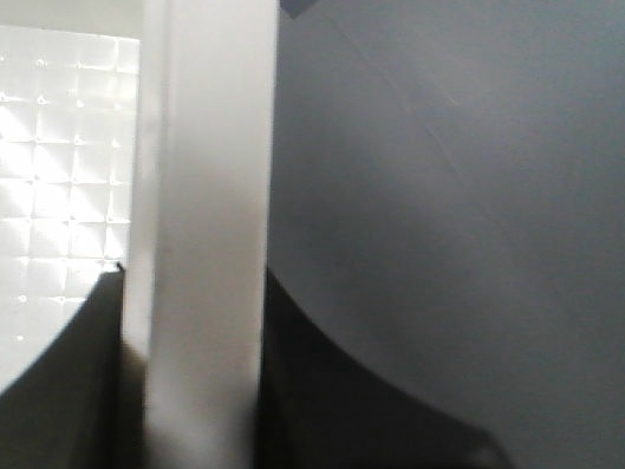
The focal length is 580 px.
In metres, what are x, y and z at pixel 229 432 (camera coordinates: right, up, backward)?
(-0.013, -0.030, -0.092)

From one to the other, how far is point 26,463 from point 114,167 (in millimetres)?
264

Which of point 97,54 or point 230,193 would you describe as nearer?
point 230,193

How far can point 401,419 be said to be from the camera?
0.070 metres

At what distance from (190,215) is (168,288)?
0.012m

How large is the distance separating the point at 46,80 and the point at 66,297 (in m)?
0.104

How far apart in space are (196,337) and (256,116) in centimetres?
3.7

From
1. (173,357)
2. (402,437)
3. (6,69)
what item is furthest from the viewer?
(6,69)

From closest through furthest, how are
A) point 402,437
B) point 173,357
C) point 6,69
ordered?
point 402,437
point 173,357
point 6,69

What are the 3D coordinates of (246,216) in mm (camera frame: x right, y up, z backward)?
(-11, 3, -95)

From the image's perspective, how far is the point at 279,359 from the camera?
0.087m

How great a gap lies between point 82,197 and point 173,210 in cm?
20.6

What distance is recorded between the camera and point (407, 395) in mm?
80

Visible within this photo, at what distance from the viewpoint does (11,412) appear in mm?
74

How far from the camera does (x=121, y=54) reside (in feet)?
0.995

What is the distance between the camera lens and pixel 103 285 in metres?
0.116

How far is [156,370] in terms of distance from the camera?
90mm

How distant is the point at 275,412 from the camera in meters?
0.078

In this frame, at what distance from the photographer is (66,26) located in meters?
0.270

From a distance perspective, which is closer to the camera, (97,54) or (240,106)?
(240,106)

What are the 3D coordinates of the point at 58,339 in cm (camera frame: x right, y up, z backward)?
(-4.2, -1.7, -9.7)

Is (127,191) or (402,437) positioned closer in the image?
(402,437)

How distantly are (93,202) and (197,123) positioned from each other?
8.43 inches
